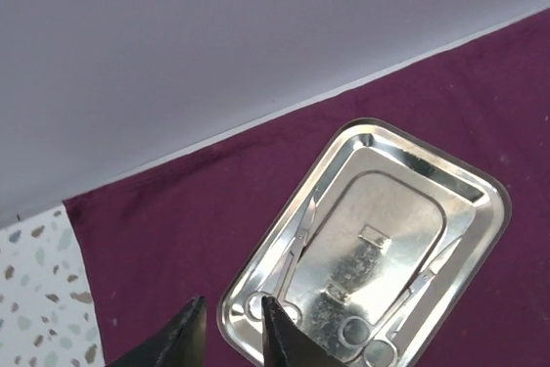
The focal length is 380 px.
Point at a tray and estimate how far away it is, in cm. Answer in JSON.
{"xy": [409, 219], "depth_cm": 33.4}
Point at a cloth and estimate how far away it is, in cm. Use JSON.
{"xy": [167, 234], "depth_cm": 39.0}
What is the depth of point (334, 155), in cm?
36.2
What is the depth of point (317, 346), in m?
0.095
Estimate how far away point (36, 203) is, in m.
0.438
